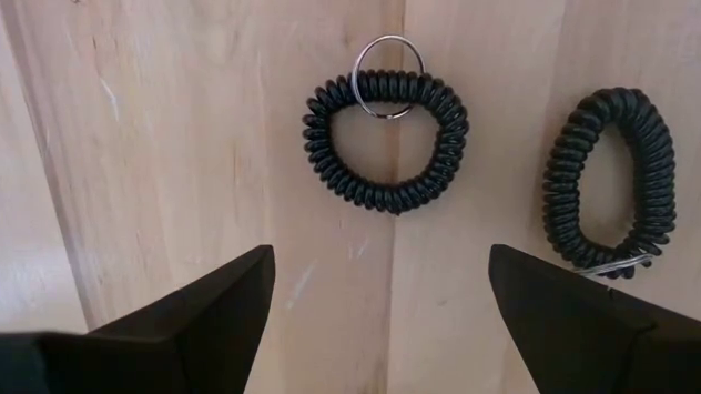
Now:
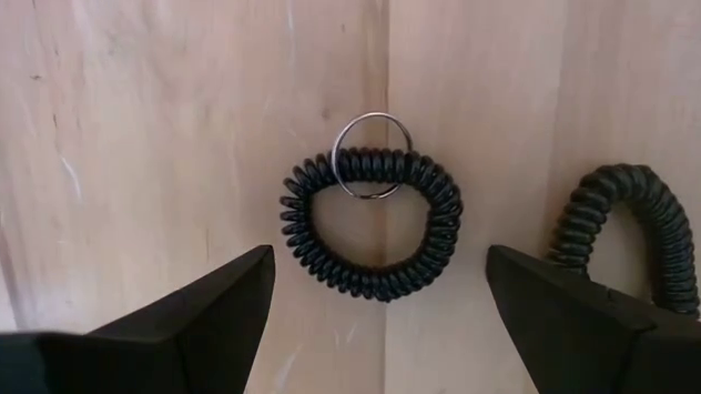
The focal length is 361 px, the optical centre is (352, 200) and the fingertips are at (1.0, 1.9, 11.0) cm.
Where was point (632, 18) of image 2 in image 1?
out of view
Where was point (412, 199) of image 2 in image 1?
[423, 118]
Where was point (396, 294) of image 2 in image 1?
[406, 207]
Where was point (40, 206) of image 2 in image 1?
[82, 125]
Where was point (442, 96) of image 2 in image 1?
[453, 21]
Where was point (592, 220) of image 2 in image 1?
[586, 139]
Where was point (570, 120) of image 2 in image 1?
[573, 45]
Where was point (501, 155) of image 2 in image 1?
[506, 79]
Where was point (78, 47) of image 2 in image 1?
out of view
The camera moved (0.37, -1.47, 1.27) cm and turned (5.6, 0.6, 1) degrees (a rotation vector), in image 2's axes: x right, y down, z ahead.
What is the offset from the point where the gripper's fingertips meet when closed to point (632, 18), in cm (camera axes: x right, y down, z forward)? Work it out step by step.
In image 1: out of view, so can't triangulate
Depth ≈ 9.1 cm
Right of the camera ≈ 7.2 cm
Down from the camera ≈ -4.7 cm
Offset = (right, down, depth) − fingertips = (7.2, -4.7, 9.1) − (1.0, 1.9, 11.0) = (6.2, -6.6, -1.9) cm
Would closing now pinch that exact spot? no
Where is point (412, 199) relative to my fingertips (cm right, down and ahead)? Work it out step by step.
In image 1: (423, 118)
Lens distortion: small
With the camera's turn undone = (423, 118) rotated by (-5.6, -0.6, -1) degrees = (417, 153)
Parallax in y = 153 − 199 = -46 px
Pixels from centre = 153 − 200 = -47 px
Depth = (focal length × move down − pixels from centre × move ahead) ÷ parallax = (361 × (-1.47) − (-47) × 1.27) ÷ (-46) = (-530.67 − (-59.69)) ÷ (-46) = -470.98 ÷ (-46) = 10.2 cm
Right of the camera = (x − centre x) × depth ÷ focal length = (412 − 352) × 10.2 ÷ 361 = 1.7 cm
Down from the camera = (y − centre y) × depth ÷ focal length = (199 − 200) × 10.2 ÷ 361 = 0.0 cm
Offset = (right, down, depth) − fingertips = (1.7, 0.0, 10.2) − (1.0, 1.9, 11.0) = (0.7, -1.9, -0.8) cm
Would closing now pinch that exact spot? no
